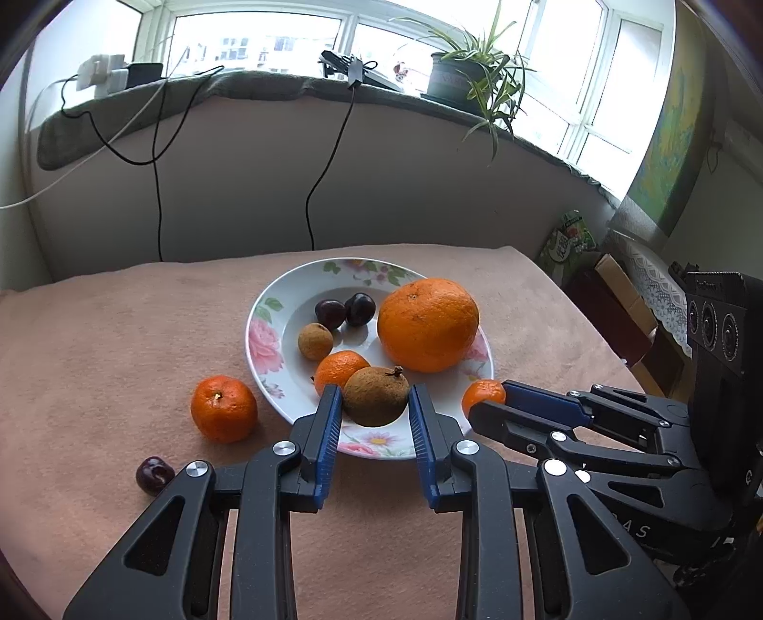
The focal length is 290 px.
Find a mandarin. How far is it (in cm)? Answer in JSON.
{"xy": [339, 367], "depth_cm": 16.9}
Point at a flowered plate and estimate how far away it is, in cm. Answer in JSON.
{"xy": [258, 344], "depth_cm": 17.8}
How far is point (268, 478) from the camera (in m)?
0.065
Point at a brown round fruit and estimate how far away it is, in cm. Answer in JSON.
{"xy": [377, 406], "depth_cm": 11.4}
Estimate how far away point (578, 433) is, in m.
0.204
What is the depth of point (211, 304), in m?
0.227
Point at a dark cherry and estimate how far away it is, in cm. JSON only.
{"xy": [154, 475], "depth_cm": 10.8}
